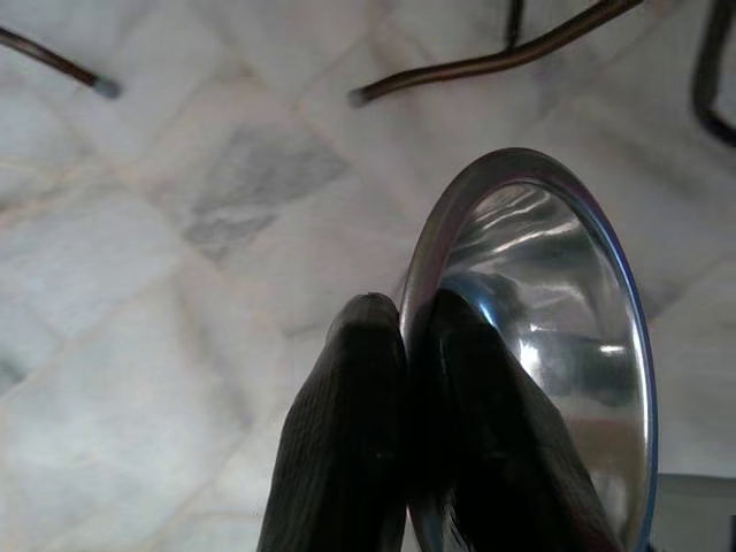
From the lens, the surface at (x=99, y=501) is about 0.65 m away.
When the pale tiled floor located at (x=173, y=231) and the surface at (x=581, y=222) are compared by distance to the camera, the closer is the surface at (x=581, y=222).
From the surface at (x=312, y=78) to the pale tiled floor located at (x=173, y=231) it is 0.33 m.
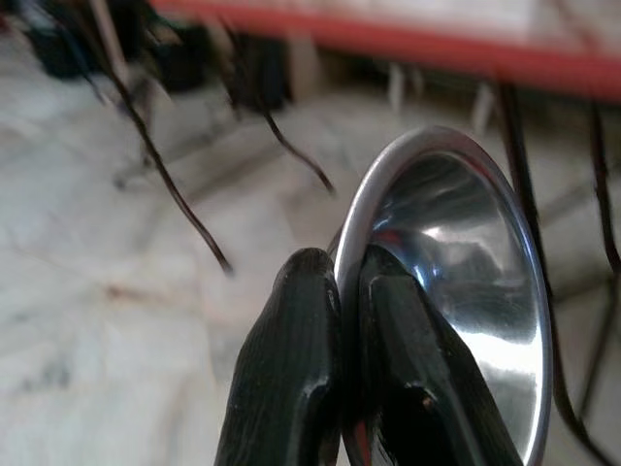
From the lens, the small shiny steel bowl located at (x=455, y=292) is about 0.16 m away.
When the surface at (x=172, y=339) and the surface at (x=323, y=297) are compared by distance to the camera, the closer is the surface at (x=323, y=297).
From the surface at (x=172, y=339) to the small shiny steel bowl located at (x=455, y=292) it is 0.90 m.
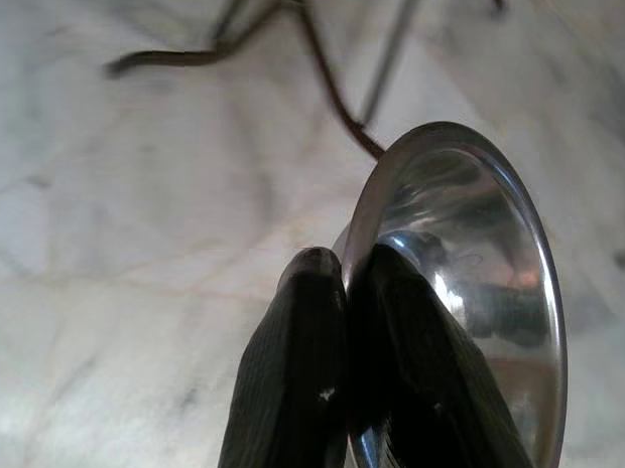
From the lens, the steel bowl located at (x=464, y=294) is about 0.17 m away.
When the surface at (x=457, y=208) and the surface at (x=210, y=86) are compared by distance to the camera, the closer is the surface at (x=457, y=208).
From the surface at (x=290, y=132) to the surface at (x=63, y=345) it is 0.53 m.
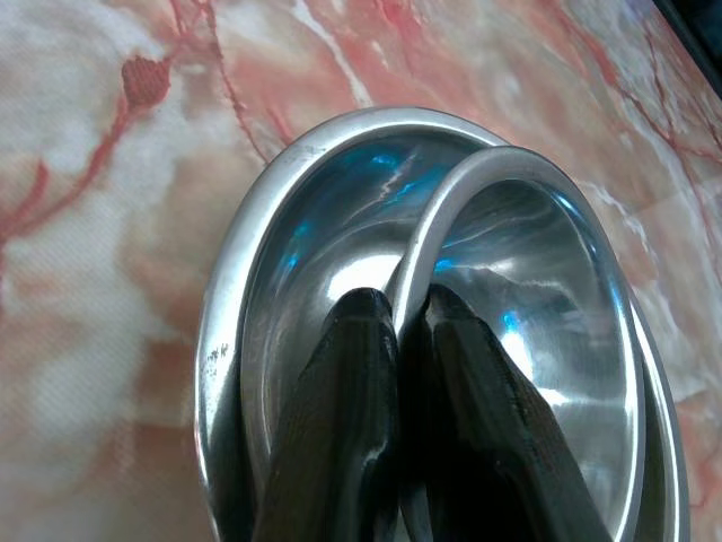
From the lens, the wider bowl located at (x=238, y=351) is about 0.10 m away.
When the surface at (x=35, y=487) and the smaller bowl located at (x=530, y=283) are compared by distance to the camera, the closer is the surface at (x=35, y=487).
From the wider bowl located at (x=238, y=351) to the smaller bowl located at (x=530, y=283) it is 0.11 m.
